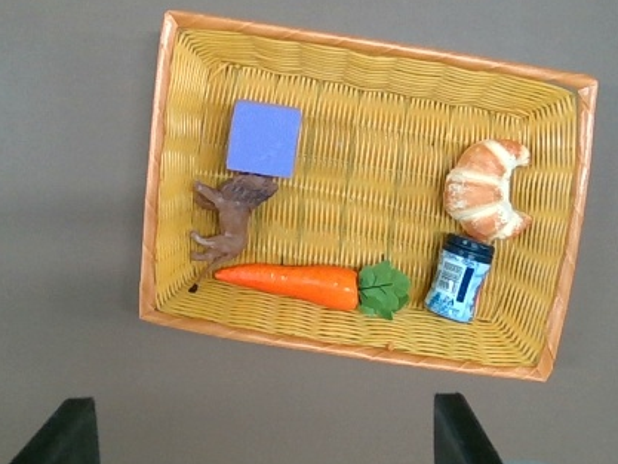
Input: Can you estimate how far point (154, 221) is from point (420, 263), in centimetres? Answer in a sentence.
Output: The actual distance between point (420, 263) and point (154, 221) is close to 26.4 cm.
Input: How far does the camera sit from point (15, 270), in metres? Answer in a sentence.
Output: In this image, the depth of point (15, 270) is roughly 0.588 m.
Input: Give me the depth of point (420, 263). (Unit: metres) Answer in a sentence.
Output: Point (420, 263) is at a depth of 0.587 m.
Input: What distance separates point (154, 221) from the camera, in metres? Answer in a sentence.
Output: The z-distance from the camera to point (154, 221) is 0.516 m.
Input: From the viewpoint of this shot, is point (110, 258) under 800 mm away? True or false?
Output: True.
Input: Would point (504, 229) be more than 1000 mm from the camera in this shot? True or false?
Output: False.
